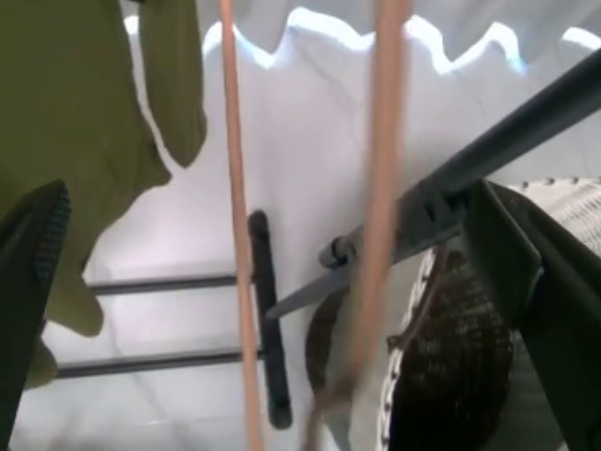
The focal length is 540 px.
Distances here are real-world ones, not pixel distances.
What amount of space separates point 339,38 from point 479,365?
749mm

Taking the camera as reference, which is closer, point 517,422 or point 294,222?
point 517,422

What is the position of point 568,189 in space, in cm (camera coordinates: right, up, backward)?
(35.1, 5.0, -75.7)

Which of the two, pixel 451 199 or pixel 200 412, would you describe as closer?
pixel 451 199

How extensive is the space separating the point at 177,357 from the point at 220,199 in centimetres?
32.4

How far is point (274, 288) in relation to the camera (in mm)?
1042

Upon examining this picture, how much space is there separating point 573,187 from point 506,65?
707 mm

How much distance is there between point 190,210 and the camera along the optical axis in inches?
41.97

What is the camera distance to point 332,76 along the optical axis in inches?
47.76

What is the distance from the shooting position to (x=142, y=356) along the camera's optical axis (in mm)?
972

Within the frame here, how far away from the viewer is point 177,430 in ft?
3.148

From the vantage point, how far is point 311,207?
1.120 meters

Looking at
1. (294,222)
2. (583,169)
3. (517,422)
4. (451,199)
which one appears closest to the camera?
(451,199)

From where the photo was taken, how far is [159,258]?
1026 mm

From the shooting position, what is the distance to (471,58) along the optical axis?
1329mm

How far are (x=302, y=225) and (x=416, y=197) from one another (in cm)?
73.2

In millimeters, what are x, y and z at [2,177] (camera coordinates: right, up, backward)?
(-168, 27, -277)

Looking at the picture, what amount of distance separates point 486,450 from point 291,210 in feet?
1.775

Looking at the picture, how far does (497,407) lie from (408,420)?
15.5cm

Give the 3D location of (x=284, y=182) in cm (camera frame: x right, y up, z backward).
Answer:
(-3.9, 9.1, -112.1)

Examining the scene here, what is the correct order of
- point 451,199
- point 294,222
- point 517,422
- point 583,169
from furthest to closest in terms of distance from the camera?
1. point 583,169
2. point 294,222
3. point 517,422
4. point 451,199

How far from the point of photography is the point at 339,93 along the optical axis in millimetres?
1206

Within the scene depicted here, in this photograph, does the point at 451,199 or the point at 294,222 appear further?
the point at 294,222
